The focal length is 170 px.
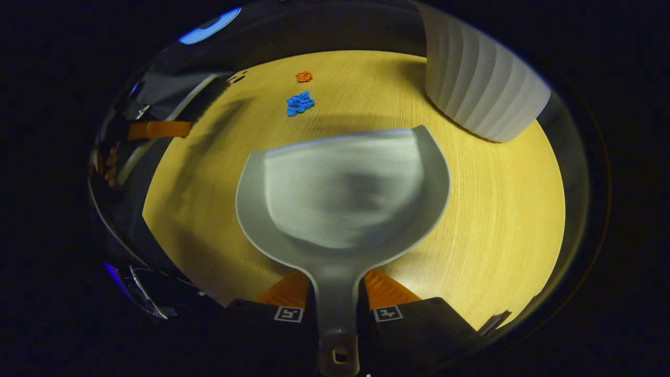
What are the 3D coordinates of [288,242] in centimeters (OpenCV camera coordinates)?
(-4.6, 5.4, 15.0)

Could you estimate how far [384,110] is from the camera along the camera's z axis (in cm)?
20.3

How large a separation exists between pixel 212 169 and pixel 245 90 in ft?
0.876

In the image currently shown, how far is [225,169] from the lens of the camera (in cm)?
21.9

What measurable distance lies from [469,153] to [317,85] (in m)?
0.283

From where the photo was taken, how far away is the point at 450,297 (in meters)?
0.112

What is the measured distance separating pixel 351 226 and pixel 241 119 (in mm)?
298

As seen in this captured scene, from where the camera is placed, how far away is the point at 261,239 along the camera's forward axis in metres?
0.130

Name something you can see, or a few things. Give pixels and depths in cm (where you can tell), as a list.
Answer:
- dustpan (342,193): 16.5 cm
- tabletop (497,210)

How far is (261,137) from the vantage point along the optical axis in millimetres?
225

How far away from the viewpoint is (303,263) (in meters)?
0.120

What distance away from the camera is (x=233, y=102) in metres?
0.296

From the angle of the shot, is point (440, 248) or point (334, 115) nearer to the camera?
point (440, 248)

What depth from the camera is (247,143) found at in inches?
8.99

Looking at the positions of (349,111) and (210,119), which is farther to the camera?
(210,119)

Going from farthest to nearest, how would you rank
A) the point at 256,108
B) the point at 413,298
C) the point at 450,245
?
1. the point at 256,108
2. the point at 450,245
3. the point at 413,298

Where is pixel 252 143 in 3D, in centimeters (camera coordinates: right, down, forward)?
(-13.0, -8.6, 22.5)

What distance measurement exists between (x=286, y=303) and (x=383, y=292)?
0.198 feet
